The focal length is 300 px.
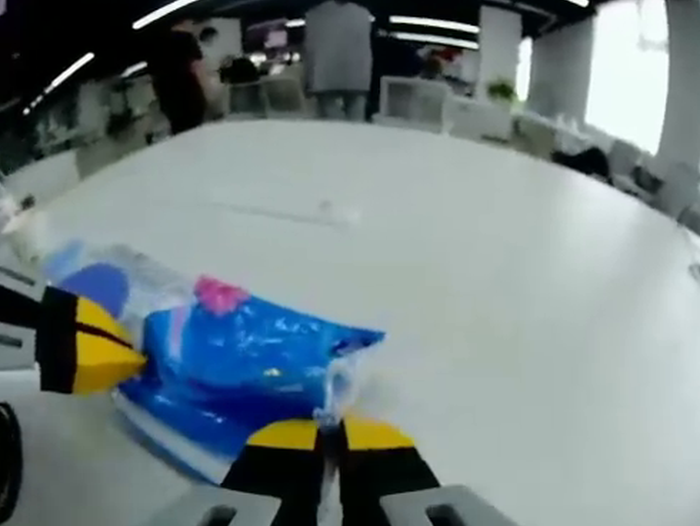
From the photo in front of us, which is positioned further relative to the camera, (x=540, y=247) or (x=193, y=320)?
(x=540, y=247)

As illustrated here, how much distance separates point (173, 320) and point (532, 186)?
56.7 centimetres

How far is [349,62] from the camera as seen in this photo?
160.6cm

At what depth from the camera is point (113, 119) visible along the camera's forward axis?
132.51 inches

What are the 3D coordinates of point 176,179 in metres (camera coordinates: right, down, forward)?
(-0.291, -0.148, 0.442)

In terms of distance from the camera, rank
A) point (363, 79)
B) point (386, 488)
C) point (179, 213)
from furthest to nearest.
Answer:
point (363, 79) → point (179, 213) → point (386, 488)

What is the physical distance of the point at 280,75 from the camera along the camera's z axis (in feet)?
6.46

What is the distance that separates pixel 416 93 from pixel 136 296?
1.98 meters

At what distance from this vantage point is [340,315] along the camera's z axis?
206 mm

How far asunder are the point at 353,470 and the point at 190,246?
271mm

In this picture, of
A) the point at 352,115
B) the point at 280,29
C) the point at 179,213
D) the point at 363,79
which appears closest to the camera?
the point at 179,213

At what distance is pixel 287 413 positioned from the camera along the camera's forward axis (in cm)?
10.9

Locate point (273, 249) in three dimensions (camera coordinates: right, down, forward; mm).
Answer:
(-69, -13, 270)

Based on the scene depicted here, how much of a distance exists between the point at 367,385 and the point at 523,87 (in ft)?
18.47

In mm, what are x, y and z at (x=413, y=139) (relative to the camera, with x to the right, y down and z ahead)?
(153, -292, 664)

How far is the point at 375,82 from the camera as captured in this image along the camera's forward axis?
1.74 meters

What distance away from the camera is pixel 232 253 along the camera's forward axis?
0.863 ft

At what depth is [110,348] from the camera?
10.9 centimetres

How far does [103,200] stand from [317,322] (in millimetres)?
499

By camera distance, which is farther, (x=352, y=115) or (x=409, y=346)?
(x=352, y=115)

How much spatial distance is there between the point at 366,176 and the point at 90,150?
17.078 ft

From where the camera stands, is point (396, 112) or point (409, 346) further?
point (396, 112)

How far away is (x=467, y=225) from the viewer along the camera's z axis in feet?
1.06
